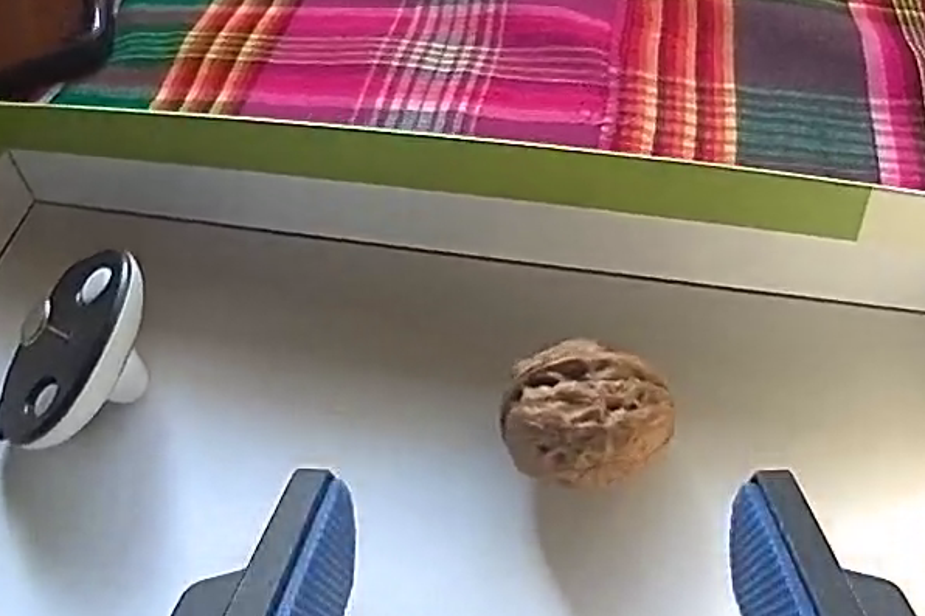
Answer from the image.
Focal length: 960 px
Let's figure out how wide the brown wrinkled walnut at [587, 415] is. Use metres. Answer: Somewhere near 0.029m.
